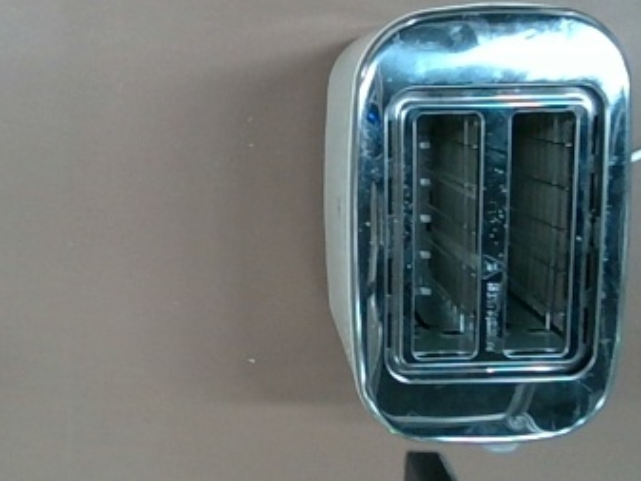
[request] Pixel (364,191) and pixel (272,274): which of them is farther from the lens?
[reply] Pixel (272,274).
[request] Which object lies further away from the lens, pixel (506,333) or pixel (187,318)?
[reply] Pixel (187,318).
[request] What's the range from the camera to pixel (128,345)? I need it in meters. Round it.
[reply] 0.60 metres.
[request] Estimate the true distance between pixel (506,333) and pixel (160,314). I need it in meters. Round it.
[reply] 0.28 metres.
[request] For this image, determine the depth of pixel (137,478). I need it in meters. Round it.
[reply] 0.63 metres.
